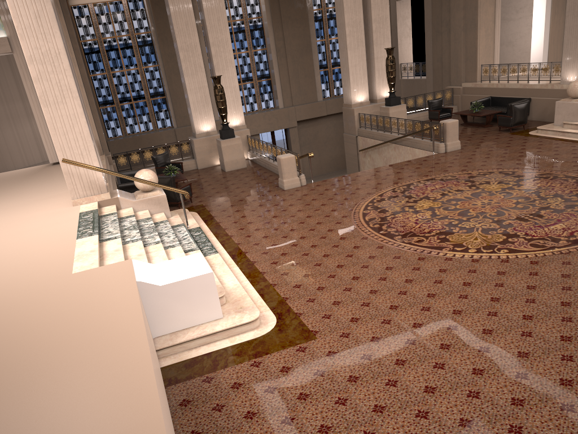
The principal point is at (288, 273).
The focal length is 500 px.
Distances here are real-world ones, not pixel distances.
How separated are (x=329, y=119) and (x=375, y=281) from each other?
19798 mm

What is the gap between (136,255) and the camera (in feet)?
24.9

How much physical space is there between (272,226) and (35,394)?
6636mm

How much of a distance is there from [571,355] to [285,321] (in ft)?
10.7

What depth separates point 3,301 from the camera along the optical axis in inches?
234

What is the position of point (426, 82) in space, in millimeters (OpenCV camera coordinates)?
(5976, -8311, 21621)

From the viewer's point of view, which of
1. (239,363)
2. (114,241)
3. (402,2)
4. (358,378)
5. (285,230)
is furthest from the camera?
(402,2)

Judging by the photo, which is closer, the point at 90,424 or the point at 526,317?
the point at 90,424

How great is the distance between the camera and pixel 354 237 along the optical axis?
8.95m

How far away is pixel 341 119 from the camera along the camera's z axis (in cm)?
2553

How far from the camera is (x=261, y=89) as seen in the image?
23956 mm

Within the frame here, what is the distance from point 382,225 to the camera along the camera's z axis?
9.31 m

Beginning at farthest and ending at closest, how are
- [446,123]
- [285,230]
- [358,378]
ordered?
[446,123] → [285,230] → [358,378]

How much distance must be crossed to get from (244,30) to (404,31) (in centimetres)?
736

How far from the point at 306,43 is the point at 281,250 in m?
17.8

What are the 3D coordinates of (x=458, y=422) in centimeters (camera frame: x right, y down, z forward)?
(151, 132, 443)

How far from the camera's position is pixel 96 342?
4.69m

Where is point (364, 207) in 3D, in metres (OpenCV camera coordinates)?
(1.59, -1.39, 10.43)

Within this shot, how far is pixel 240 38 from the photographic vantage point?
22879 mm

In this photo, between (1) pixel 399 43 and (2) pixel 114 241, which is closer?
(2) pixel 114 241

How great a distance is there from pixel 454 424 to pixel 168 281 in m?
3.68

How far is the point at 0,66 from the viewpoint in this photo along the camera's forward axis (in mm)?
20165
